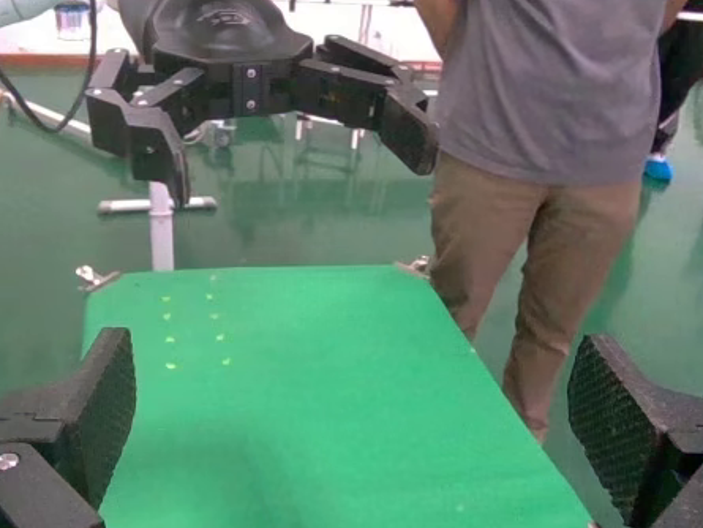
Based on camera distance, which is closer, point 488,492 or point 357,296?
point 488,492

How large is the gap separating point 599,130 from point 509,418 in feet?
1.808

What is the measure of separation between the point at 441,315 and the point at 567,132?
381 millimetres

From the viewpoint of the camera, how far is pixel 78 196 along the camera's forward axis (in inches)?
122.70

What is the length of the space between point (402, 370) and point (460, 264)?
1.296 ft

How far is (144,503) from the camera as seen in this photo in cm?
80.8

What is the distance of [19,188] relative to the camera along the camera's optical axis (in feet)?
10.461

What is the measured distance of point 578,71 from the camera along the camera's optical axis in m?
1.155

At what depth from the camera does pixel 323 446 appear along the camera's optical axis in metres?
0.904

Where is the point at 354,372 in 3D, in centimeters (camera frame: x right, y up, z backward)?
(0.4, -16.6, -104.8)

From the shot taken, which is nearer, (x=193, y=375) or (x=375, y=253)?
(x=193, y=375)

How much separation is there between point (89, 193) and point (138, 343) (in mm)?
2289

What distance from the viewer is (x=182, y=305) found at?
120.1cm

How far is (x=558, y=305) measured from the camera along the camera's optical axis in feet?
4.839

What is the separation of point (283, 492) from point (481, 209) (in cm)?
69.4

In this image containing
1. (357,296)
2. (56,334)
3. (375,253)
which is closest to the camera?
(357,296)

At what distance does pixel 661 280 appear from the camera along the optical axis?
301.6 centimetres

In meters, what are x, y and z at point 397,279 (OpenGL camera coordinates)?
(0.083, -0.030, -1.290)

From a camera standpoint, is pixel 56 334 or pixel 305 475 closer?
pixel 305 475

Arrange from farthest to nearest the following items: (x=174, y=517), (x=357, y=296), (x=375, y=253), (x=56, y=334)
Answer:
(x=375, y=253) > (x=56, y=334) > (x=357, y=296) > (x=174, y=517)

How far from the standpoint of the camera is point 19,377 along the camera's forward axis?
1.967 metres

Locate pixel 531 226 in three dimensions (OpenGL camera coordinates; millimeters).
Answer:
(360, 72, -1418)

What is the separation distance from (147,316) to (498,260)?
2.240 feet
